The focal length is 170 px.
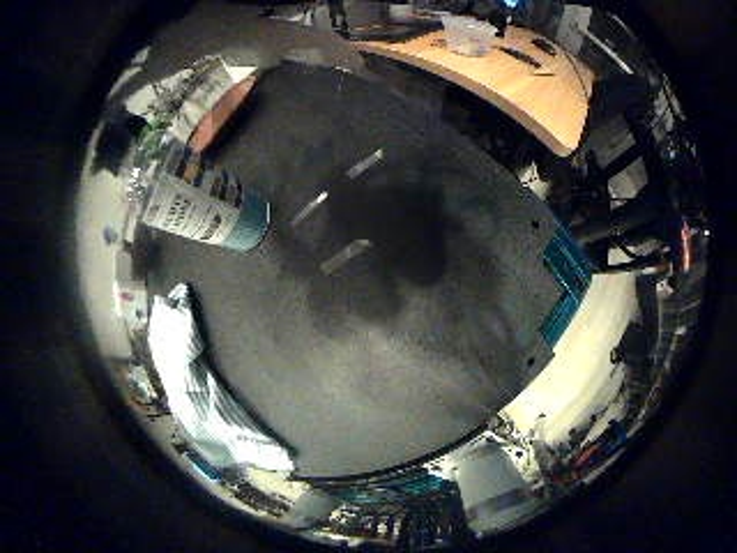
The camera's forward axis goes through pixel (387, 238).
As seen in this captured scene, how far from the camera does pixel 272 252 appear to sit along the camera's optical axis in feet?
0.52

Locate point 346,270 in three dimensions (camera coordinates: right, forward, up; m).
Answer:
(-0.038, 0.146, -0.032)

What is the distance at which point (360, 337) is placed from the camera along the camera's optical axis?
130 millimetres

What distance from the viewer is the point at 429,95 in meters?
0.46

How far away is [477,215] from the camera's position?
0.14 m

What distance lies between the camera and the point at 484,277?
0.13 meters

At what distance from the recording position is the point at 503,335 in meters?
0.12

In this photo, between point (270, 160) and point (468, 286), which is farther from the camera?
point (270, 160)

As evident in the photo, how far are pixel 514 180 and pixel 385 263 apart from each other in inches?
6.02

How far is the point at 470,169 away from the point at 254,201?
0.22m

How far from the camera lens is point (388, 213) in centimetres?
15.4

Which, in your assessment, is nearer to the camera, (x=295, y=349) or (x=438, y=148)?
(x=295, y=349)

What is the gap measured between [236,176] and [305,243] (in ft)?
0.32

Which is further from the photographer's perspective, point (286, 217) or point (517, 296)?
point (286, 217)

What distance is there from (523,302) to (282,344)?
0.23 m

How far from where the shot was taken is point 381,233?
0.15 m

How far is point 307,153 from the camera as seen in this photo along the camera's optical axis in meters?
0.18

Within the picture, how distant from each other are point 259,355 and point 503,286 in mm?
254

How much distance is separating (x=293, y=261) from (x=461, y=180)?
0.18 metres

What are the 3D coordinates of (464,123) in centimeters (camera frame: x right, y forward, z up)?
(33.4, 66.9, 50.4)

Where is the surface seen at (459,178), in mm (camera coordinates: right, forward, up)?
(66, 155, 53)
